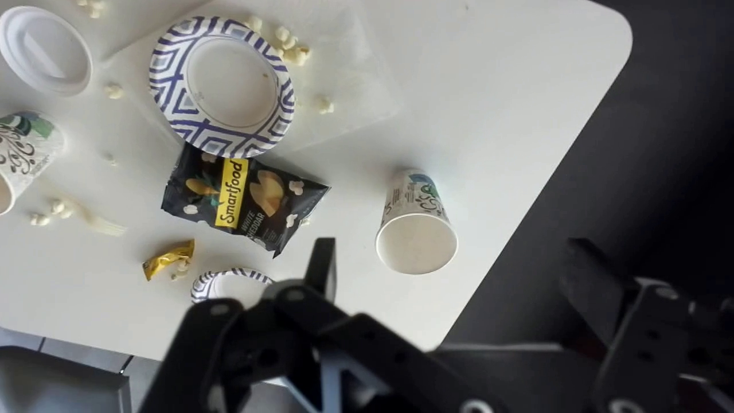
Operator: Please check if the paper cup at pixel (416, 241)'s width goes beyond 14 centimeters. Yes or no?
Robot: no
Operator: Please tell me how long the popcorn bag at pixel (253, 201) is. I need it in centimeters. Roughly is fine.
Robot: around 16 centimeters
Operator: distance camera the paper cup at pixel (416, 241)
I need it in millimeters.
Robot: Roughly 460 millimeters from the viewpoint.
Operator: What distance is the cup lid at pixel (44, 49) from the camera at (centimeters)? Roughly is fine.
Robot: The camera is 45 centimeters from the cup lid at pixel (44, 49).
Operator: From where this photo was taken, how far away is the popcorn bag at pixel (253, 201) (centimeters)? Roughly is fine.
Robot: It's 52 centimeters away.
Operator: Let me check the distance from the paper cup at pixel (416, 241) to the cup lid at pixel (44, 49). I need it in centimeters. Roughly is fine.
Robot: Close to 45 centimeters.
